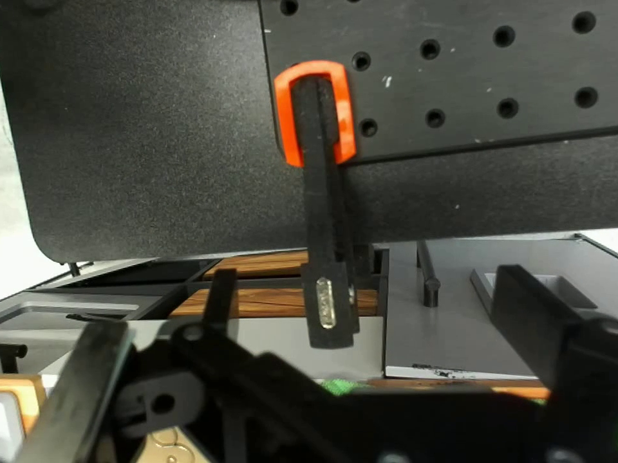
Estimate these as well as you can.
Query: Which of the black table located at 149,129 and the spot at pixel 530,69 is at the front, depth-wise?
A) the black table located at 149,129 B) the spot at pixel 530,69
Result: B)
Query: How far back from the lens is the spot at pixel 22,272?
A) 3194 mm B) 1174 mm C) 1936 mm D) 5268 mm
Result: B)
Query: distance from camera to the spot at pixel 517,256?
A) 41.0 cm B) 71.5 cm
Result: B)
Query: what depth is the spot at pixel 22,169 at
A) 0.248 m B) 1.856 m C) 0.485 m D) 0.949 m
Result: A)
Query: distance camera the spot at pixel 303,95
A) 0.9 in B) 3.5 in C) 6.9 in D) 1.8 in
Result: C)
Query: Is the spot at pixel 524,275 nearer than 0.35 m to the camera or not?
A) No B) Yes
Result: B)
